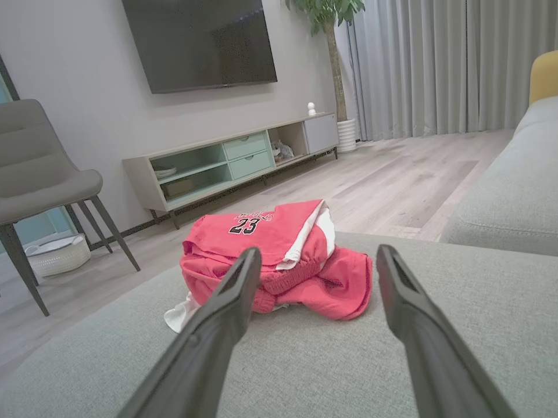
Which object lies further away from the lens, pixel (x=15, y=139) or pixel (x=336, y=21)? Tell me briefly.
Pixel (x=336, y=21), by depth.

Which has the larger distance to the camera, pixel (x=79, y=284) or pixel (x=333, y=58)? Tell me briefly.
The farther one is pixel (x=333, y=58).

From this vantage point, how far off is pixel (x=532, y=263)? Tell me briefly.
About 0.29 m from the camera.

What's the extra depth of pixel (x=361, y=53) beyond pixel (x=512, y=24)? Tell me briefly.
Close to 1.09 m.

